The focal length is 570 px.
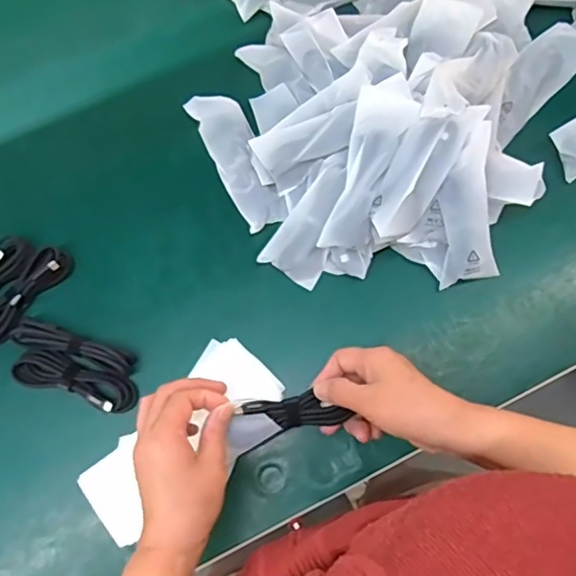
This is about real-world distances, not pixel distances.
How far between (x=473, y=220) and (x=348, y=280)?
0.428 ft

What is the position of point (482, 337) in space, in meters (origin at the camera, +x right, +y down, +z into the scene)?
(0.188, 0.048, 0.547)

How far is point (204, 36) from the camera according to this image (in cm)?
63.3

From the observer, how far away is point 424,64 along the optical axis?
0.52 meters

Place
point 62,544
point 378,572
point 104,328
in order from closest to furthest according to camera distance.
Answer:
point 378,572 → point 62,544 → point 104,328

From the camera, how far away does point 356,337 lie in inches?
21.80

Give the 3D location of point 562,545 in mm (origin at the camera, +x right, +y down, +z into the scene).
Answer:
(96, 90, 199)

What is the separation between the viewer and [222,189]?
0.58 metres

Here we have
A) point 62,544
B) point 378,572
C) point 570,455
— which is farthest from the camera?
point 62,544

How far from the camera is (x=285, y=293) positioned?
1.859 ft

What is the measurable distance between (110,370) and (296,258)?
0.20 metres

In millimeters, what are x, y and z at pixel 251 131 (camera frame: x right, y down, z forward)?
(-38, -163, 593)

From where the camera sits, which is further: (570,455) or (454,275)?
(454,275)

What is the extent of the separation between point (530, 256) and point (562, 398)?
0.89 metres

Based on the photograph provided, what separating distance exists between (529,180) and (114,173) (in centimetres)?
40.1

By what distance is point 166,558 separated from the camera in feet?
1.26

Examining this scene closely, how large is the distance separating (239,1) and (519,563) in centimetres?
60.5

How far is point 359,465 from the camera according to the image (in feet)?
1.71

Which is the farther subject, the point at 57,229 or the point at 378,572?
the point at 57,229

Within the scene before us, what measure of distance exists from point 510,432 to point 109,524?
0.35 meters

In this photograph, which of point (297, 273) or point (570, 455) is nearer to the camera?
point (570, 455)

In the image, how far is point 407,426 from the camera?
1.363 ft

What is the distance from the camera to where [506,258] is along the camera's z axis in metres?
0.56
